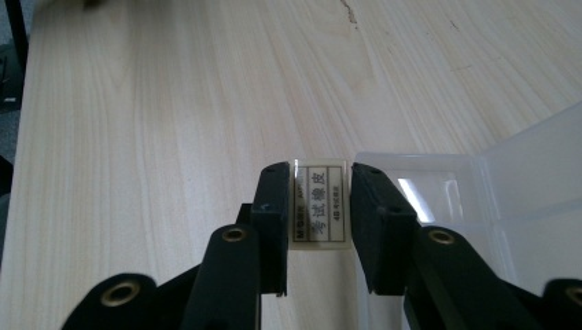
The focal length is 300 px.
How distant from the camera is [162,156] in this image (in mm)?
200

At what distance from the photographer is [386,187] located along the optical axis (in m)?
0.079

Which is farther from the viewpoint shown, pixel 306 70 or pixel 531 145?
pixel 306 70

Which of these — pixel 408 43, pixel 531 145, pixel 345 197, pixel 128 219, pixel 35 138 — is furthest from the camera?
pixel 408 43

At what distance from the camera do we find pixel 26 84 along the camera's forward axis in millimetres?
226

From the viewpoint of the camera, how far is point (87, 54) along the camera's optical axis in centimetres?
23.8

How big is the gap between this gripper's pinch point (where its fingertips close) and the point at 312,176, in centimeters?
2.2

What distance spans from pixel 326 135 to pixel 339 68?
0.203ft

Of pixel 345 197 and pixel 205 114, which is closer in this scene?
pixel 345 197

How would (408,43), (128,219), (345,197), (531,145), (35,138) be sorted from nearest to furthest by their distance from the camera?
(345,197), (531,145), (128,219), (35,138), (408,43)

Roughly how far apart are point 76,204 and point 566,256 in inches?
10.39

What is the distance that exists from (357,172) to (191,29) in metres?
0.226

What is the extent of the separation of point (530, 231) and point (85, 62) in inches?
12.49

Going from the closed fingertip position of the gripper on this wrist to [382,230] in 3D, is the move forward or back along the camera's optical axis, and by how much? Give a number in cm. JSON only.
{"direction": "back", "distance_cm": 4.3}

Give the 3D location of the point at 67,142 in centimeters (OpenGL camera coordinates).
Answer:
(-15.4, 1.6, -20.4)

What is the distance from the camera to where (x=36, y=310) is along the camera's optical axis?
16.1cm

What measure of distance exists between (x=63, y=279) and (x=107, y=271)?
0.080 feet

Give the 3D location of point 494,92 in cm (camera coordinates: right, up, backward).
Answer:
(15.3, 5.4, -22.2)

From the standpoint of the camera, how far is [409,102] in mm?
218

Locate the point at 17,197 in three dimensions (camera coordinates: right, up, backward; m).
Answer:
(-0.173, -0.021, -0.188)

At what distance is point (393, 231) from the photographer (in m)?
0.069

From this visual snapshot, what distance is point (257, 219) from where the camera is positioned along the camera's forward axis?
68 mm

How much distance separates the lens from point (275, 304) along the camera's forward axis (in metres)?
0.162

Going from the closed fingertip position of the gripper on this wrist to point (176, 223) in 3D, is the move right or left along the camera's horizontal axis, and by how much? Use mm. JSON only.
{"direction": "left", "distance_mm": 78}

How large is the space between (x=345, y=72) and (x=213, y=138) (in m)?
0.112

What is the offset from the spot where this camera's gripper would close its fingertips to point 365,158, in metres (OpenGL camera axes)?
(0.041, 0.011, -0.086)

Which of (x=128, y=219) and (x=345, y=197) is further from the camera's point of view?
(x=128, y=219)
